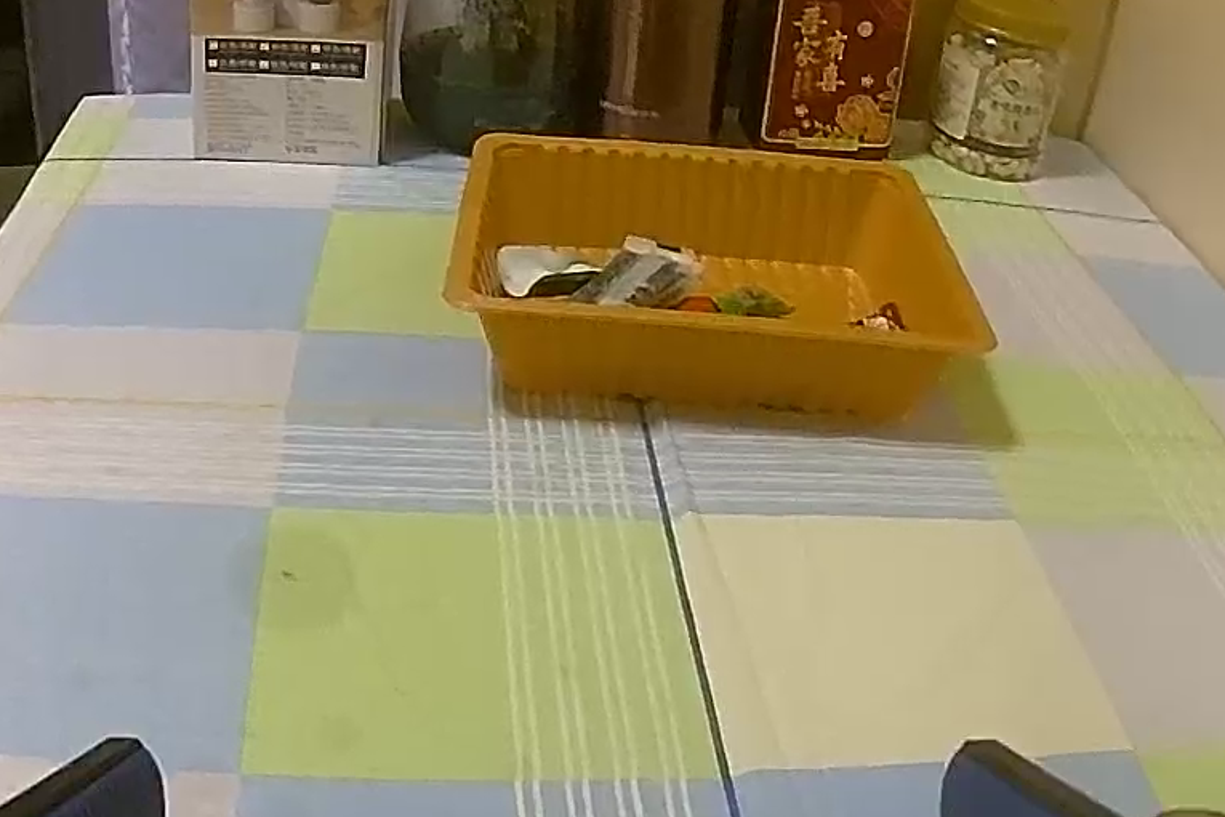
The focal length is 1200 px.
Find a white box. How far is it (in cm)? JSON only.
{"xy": [292, 18], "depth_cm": 73.6}
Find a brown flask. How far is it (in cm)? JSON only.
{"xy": [665, 5], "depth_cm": 78.8}
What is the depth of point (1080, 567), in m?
0.53
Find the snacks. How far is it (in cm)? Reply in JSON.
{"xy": [665, 282], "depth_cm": 61.8}
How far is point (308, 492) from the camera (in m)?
0.53
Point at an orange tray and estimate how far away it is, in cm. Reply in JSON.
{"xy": [714, 377], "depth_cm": 59.4}
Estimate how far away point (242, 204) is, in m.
0.75
